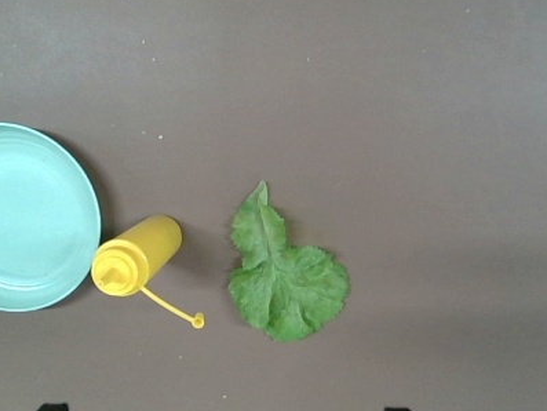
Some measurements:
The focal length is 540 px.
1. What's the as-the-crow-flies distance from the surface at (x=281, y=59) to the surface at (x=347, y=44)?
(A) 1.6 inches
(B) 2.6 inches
(B) 2.6 inches
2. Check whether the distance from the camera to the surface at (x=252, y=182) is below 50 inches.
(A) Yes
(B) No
(A) Yes
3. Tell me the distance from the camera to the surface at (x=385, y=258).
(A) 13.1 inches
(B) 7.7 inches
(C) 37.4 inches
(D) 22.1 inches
(D) 22.1 inches
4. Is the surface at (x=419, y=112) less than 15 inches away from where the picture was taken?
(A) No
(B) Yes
(A) No
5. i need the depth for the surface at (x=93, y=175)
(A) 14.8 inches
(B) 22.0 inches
(B) 22.0 inches
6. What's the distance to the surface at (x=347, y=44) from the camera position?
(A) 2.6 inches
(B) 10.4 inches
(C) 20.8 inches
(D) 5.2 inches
(C) 20.8 inches
